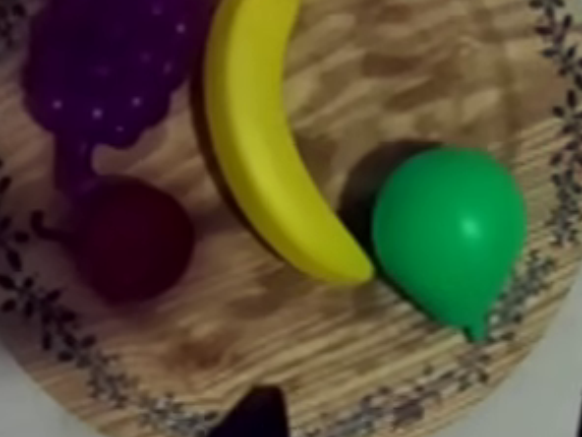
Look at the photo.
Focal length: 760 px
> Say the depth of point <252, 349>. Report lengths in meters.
0.35
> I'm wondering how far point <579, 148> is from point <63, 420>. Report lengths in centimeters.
29
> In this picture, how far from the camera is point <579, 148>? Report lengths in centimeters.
37
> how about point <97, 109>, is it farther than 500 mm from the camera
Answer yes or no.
no
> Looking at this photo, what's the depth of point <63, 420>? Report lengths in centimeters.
34
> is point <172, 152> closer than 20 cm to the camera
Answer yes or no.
no
